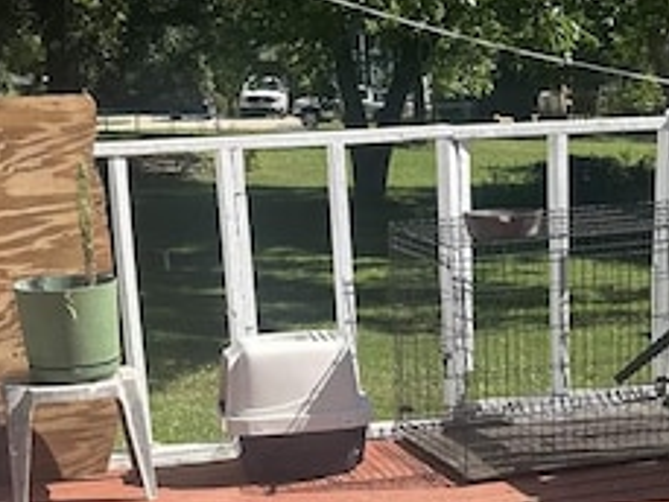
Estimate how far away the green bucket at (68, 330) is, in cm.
416.4
